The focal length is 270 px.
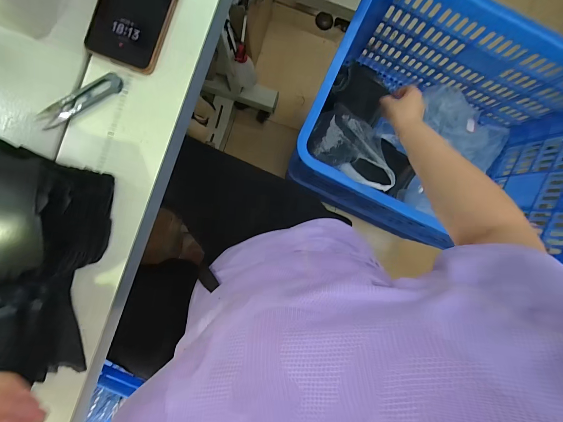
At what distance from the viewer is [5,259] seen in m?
0.23

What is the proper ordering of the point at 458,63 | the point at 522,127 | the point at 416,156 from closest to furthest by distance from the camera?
the point at 416,156 → the point at 458,63 → the point at 522,127

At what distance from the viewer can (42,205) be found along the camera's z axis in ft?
0.76

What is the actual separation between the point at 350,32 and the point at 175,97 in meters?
0.36

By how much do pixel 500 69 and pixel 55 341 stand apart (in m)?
0.91

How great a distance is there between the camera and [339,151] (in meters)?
0.54

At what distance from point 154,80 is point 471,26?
1.981 feet

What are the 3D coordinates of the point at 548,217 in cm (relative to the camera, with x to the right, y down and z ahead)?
(58.5, 1.4, 58.1)

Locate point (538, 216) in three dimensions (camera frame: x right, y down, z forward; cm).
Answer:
(58.4, 1.3, 60.5)

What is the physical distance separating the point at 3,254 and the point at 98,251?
7.8 cm

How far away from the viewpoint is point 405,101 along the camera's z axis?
0.45 meters

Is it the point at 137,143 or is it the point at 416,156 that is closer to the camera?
the point at 137,143

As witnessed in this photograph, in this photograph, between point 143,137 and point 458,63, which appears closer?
point 143,137

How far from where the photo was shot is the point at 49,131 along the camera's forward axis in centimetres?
29.5

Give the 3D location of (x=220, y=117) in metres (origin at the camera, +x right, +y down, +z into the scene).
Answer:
(-0.231, -0.353, 0.997)

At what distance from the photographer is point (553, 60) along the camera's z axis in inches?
20.31

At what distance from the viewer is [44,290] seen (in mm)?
265

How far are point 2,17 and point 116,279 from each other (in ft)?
0.93

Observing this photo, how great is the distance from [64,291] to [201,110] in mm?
408

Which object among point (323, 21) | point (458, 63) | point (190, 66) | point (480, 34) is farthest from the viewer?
point (323, 21)

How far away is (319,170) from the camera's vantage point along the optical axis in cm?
48.5

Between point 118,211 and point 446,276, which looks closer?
point 446,276

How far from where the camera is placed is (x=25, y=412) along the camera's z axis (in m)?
0.13
